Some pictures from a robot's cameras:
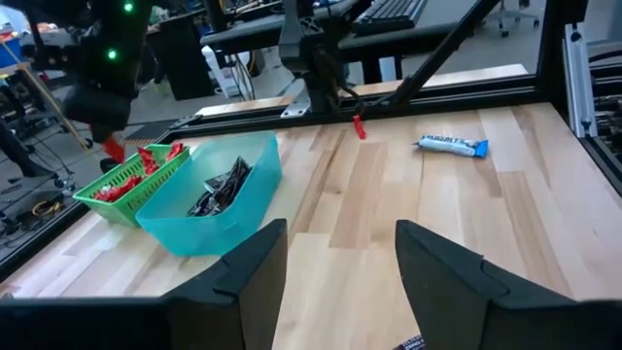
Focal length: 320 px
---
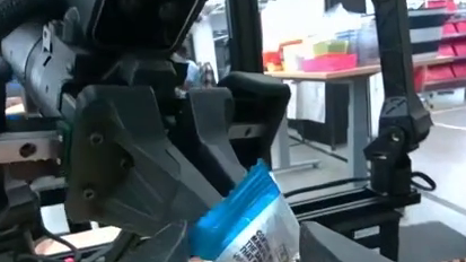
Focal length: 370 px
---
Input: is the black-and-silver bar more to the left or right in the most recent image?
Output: left
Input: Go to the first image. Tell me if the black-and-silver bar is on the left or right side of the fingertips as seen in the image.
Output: right
